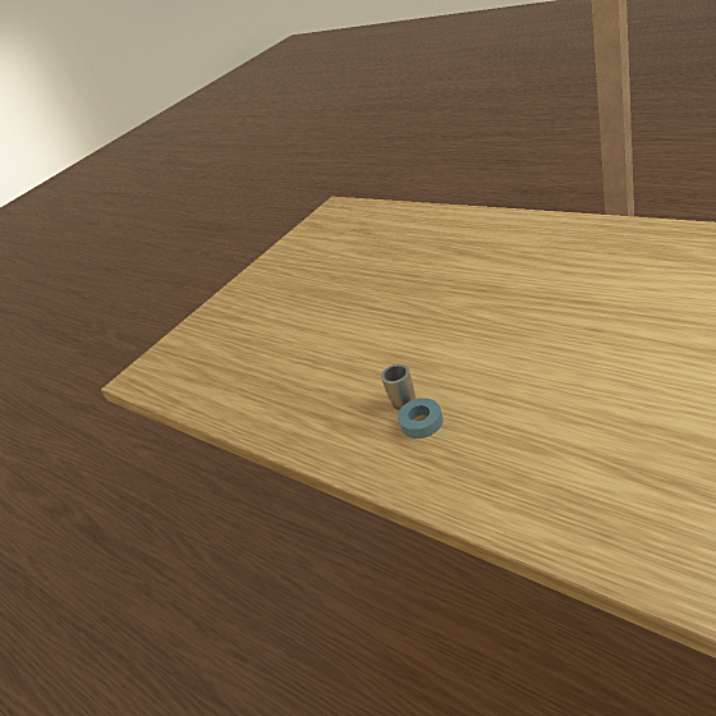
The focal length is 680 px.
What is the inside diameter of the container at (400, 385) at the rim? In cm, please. about 3 centimetres
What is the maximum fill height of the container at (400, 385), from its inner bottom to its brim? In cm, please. about 5 centimetres
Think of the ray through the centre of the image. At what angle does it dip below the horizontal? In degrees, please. about 36 deg
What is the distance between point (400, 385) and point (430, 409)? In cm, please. about 5 centimetres
